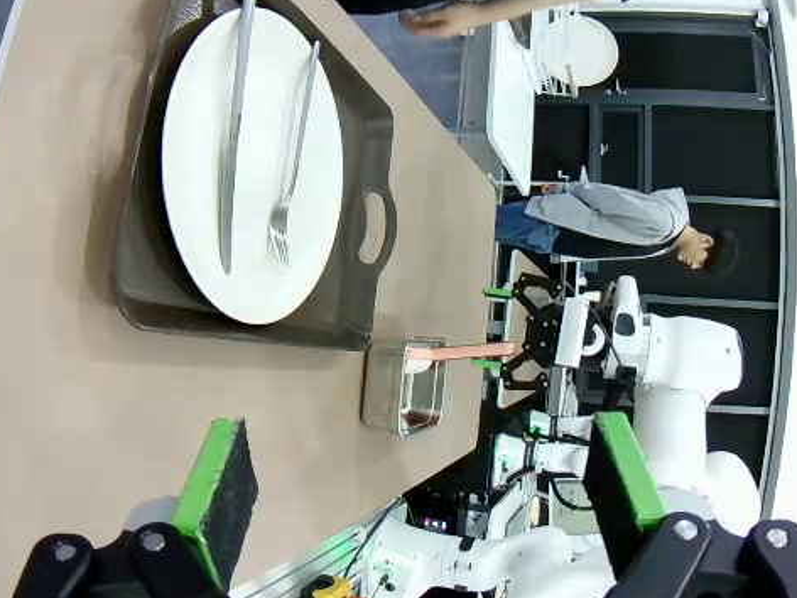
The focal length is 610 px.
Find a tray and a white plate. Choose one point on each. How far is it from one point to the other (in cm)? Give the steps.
Tray: pixel (161, 298), depth ≈ 40.4 cm
White plate: pixel (262, 293), depth ≈ 49.4 cm
Gap across the image ≈ 5.2 cm
Depth gap = 49.4 - 40.4 = 9.0 cm
Total distance = √(gap across the image² + depth gap²) = √(5.2² + 9.0²) = 10.4 cm
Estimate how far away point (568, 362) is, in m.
0.660
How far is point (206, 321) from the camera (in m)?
0.441
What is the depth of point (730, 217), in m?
4.014
